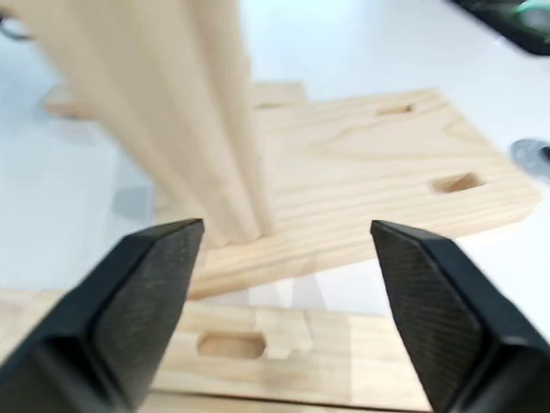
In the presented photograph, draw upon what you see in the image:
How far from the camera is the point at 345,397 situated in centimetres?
10.2

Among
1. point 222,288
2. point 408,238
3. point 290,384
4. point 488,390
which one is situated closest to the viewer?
point 488,390

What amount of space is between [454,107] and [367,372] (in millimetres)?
214

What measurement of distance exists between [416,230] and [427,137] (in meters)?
0.14

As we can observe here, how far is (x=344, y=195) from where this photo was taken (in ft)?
0.52

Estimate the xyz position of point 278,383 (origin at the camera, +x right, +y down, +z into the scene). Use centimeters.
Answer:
(-0.1, 6.6, 10.5)

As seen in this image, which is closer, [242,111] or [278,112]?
[242,111]

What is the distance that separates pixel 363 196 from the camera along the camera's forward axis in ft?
0.52

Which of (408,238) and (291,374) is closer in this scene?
(408,238)

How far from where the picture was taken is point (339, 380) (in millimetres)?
105

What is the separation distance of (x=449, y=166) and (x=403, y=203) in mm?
49

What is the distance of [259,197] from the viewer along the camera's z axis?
0.385ft

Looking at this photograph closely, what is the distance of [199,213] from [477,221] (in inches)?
6.48

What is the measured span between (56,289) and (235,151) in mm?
139

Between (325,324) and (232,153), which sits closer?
(232,153)

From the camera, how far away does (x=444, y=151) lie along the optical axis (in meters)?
0.18

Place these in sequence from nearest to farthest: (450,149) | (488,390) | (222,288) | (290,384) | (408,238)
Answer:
1. (488,390)
2. (408,238)
3. (290,384)
4. (222,288)
5. (450,149)

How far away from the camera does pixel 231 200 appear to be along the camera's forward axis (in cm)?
11.1

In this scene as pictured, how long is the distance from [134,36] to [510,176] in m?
0.22

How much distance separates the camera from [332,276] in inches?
5.85

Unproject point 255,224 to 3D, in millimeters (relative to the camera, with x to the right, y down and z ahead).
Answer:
(-12, 3, 131)

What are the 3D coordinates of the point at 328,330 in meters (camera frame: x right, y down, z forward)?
(0.021, 0.049, 0.115)

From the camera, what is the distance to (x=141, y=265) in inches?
2.45
